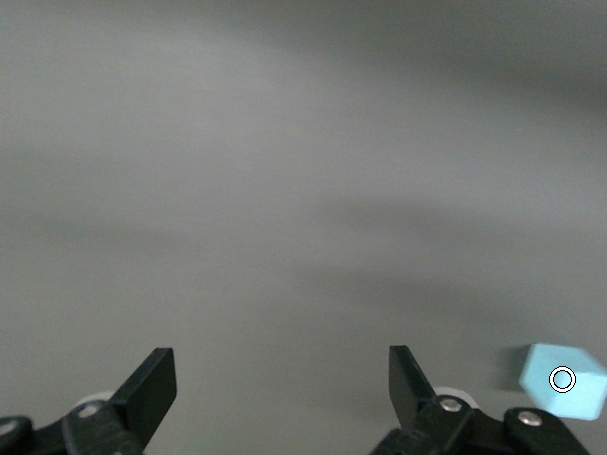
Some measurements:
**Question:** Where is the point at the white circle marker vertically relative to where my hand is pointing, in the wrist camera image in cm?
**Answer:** 13.2 cm down.

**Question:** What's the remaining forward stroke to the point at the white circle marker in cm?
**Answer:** 24.9 cm.

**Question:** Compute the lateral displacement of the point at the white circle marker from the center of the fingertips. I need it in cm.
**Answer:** 30.7 cm to the right.

